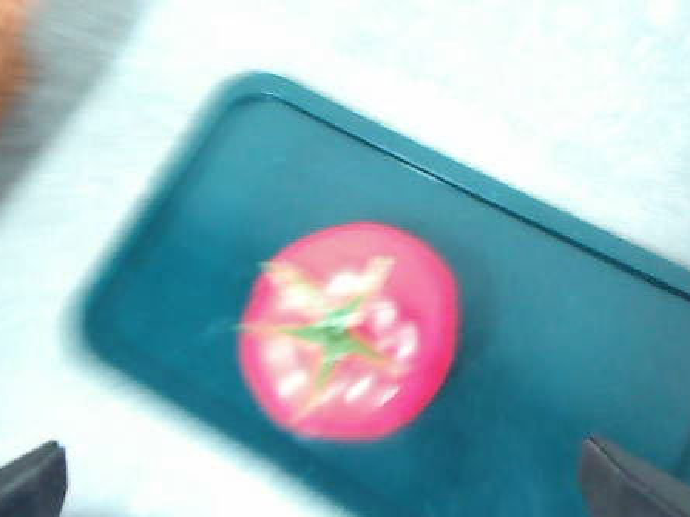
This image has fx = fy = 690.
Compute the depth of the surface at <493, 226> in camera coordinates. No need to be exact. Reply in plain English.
Depth: 12 inches.
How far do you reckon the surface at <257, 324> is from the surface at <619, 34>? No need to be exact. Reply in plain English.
About 9 inches.
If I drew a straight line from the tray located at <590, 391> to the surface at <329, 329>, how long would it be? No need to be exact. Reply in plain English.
Best guess: 5 inches.
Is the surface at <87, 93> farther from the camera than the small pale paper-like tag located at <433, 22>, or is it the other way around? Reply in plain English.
I don't see any small pale paper-like tag in this image.
